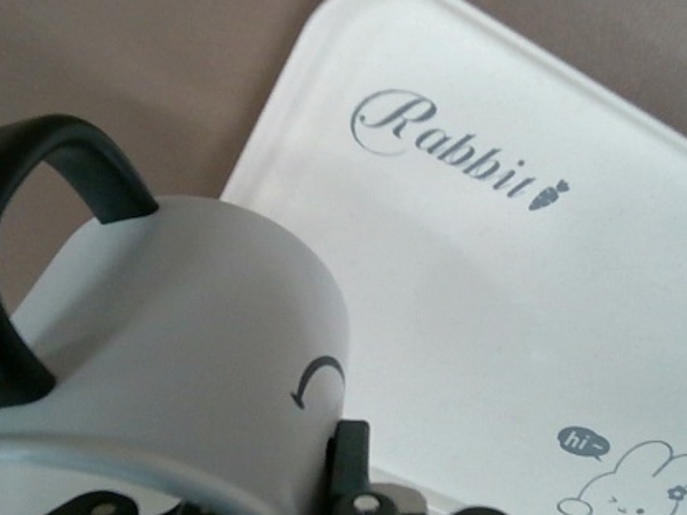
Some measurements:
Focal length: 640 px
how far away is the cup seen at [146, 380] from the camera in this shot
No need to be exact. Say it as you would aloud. thirteen centimetres
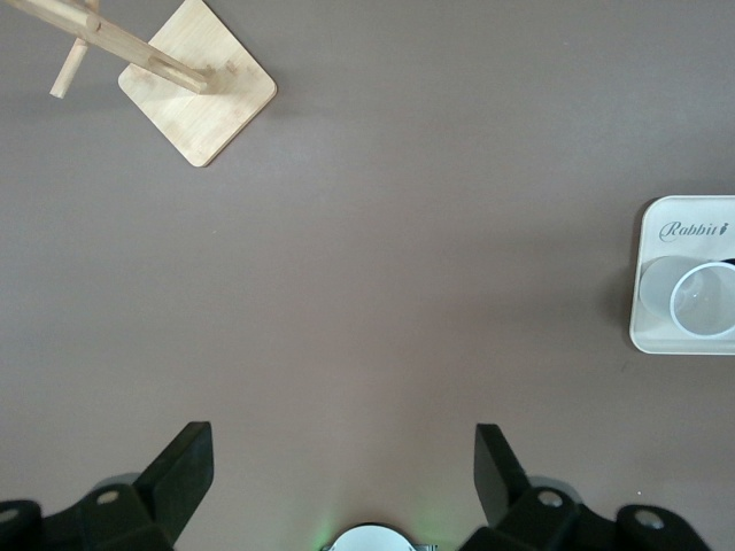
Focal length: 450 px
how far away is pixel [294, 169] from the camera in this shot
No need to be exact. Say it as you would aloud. sixty-two centimetres
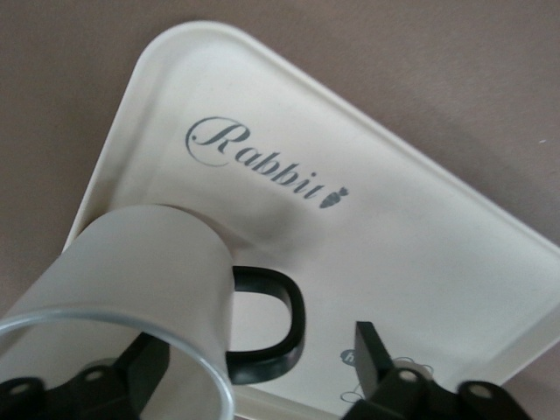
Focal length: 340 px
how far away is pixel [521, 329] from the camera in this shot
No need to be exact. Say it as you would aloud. twenty-four centimetres
